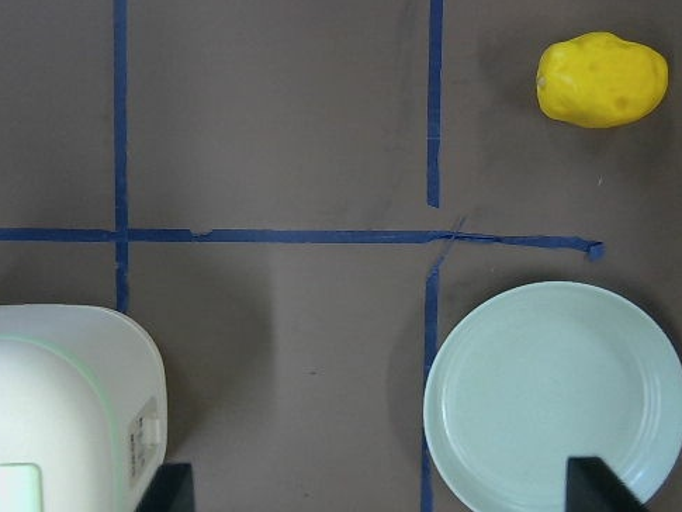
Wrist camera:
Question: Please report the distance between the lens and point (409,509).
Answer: about 20.9 inches

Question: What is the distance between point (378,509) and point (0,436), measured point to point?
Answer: about 12.0 inches

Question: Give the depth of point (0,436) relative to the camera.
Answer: about 13.2 inches

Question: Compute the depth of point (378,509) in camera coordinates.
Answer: about 20.9 inches

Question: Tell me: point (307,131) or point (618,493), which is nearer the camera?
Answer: point (618,493)

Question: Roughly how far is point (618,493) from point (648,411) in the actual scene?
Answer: about 17.0 inches

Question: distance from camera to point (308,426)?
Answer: about 20.7 inches

